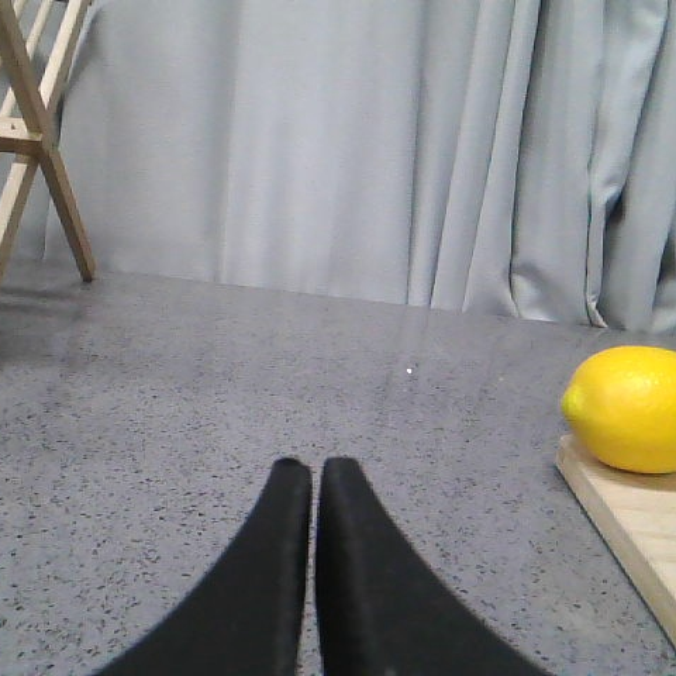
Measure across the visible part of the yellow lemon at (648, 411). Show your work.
True size ≈ 6.2 cm
Edge pixels: (648, 347), (648, 472)
Size in the image = 472 - 347 = 125 px
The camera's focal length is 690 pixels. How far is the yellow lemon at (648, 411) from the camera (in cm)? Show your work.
Depth = focal length * true size / size in the image = 690 * 6.2 / 125 = 34.2 cm
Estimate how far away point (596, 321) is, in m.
0.714
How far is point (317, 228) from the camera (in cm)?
70.4
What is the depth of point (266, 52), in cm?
68.4
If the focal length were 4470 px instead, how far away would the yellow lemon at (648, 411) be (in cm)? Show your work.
Depth = focal length * true size / size in the image = 4470 * 6.2 / 125 = 221.7 cm
